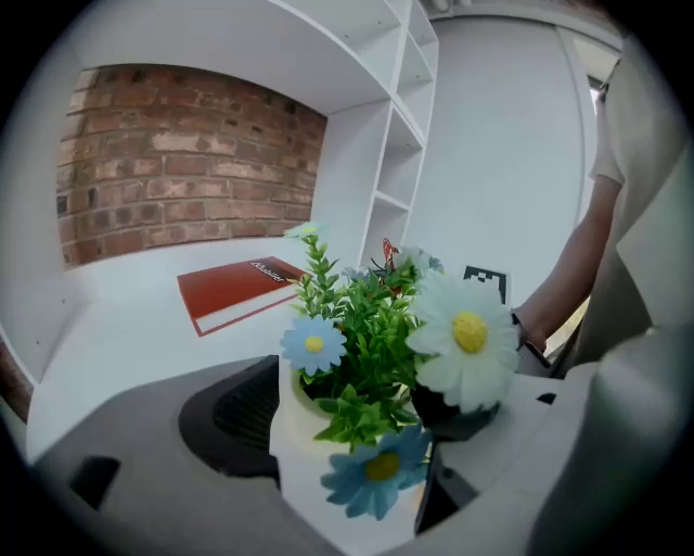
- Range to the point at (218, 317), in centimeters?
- roughly 21.1 centimeters
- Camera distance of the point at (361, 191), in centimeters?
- roughly 39.4 centimeters
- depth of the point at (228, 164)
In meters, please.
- roughly 0.342 meters
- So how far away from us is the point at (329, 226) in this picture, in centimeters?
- roughly 48.7 centimeters
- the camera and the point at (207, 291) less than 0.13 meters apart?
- no
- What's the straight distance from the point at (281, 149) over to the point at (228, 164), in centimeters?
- roughly 17.8 centimeters
